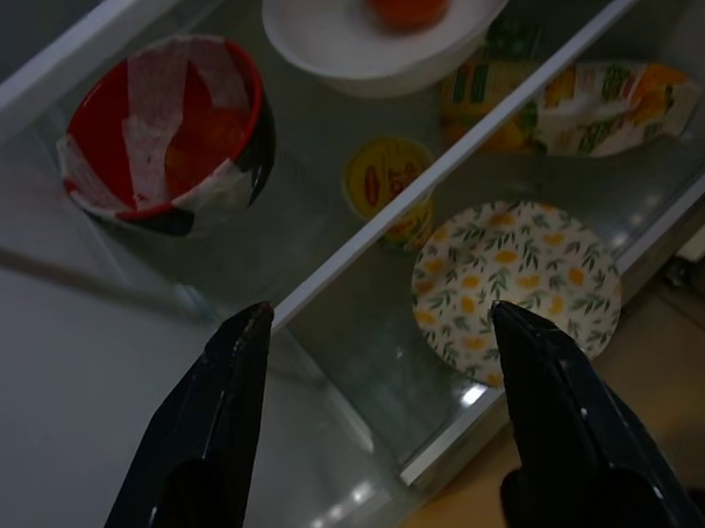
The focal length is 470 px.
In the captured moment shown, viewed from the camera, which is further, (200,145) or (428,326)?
(428,326)

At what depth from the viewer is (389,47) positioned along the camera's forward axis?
0.252 meters

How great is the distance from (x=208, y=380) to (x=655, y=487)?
6.6 cm

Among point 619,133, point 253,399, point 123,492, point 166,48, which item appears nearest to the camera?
point 123,492

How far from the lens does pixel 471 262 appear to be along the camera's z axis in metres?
0.364

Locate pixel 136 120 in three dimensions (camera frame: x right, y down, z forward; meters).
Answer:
(-0.110, -0.074, 0.238)

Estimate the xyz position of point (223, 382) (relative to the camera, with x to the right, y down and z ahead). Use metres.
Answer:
(-0.021, 0.020, 0.078)

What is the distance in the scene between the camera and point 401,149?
356 millimetres

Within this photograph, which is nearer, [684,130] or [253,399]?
[253,399]

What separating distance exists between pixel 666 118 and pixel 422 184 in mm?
215

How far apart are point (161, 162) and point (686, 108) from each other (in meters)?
0.362

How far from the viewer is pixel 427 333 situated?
36.1 centimetres

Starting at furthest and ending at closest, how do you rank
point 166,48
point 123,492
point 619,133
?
point 619,133 → point 166,48 → point 123,492

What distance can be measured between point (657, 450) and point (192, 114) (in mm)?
245

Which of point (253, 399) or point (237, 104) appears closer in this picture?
point (253, 399)

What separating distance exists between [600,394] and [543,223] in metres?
0.298

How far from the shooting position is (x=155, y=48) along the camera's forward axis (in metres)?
0.221

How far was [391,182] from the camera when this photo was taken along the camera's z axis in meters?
0.364

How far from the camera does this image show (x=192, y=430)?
0.227 feet

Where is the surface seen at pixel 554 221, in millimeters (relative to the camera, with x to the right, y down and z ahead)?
(151, -31, 346)

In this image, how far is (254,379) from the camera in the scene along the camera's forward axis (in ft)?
0.298

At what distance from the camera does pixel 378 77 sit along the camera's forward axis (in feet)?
0.766
